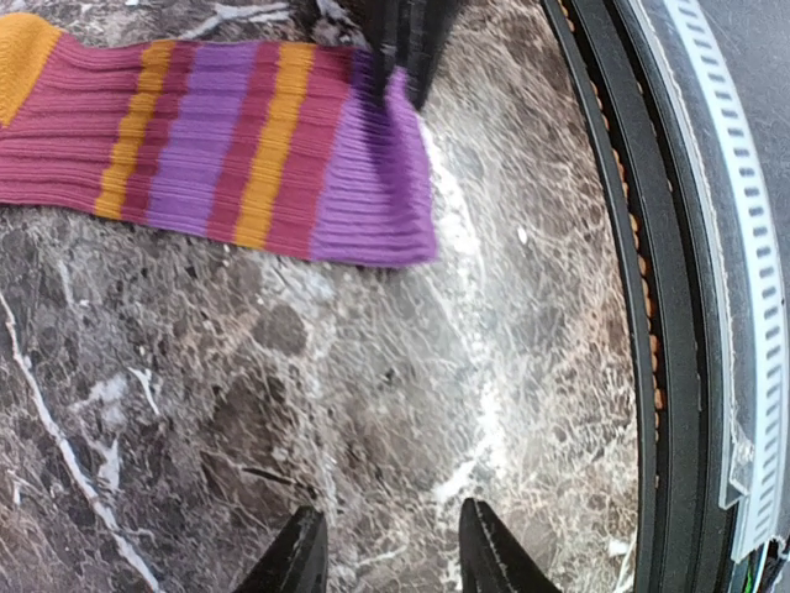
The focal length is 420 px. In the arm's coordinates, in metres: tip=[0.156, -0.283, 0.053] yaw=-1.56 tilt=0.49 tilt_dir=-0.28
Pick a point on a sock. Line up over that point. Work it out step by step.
Sock: at (259, 145)
Spot straight below the gripper: (375, 466)
Gap right in the image: about -0.037 m
Gap up in the image: about 0.105 m
Image right, in the arm's axes = (cos(yaw), sin(yaw)) = (cos(-1.56), sin(-1.56)) = (0.011, -1.000)
Image up, in the arm's axes = (-sin(yaw), cos(yaw)) = (1.000, 0.011)
Move = gap right * image right + gap up * image up = -0.037 * (0.011, -1.000) + 0.105 * (1.000, 0.011) = (0.105, 0.038) m
Goal = tip + move = (0.156, -0.283) + (0.105, 0.038) = (0.261, -0.245) m
Distance to move = sqrt(0.105^2 + 0.038^2) = 0.112 m
Lined up to begin with (within 0.02 m)? 0.112 >= 0.02, so no
